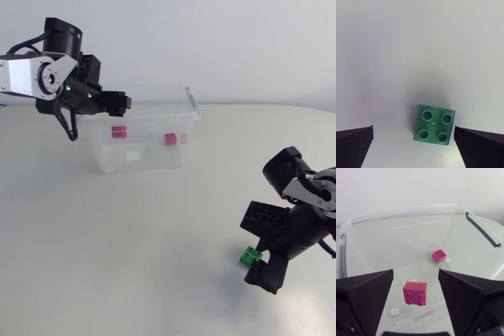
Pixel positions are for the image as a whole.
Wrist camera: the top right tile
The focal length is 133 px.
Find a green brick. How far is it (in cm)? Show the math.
Location: (434, 123)
Edge pixels: (430, 143), (437, 107)
Span in pixels = √((437 - 430)² + (143 - 107)²) = 37 px
Physical span ≈ 3.3 cm
Distance from the camera = focal length × physical span / span in pixels = 133 × 3.3 / 37 = 11.9 cm
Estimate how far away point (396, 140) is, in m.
0.128
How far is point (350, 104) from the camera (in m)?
0.130
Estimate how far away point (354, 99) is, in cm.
13.1
